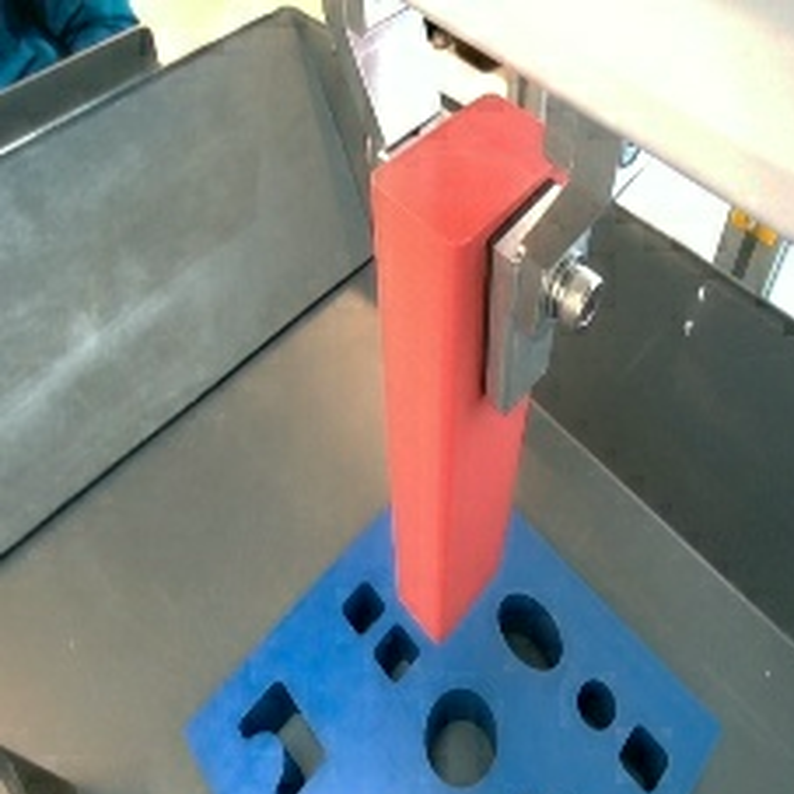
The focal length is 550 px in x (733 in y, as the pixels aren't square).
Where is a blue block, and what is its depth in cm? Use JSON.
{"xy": [358, 753], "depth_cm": 31.7}
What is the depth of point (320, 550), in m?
0.435
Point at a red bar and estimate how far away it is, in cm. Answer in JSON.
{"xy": [438, 204], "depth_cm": 11.3}
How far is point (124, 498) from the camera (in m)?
0.465
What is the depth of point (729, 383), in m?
0.365
